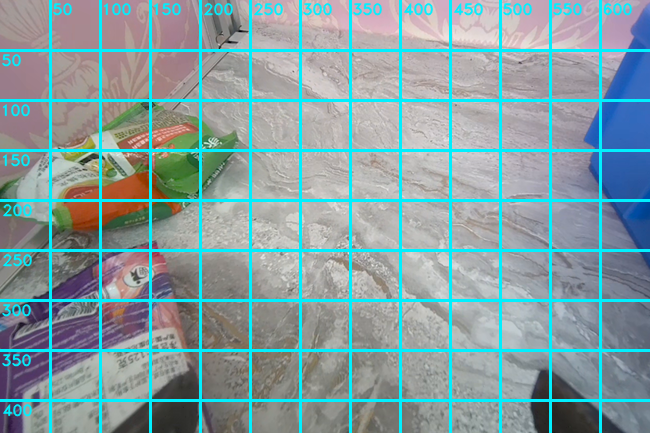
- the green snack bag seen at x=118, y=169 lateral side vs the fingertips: left
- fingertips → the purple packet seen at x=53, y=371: 113 mm
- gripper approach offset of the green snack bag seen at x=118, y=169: 129 mm
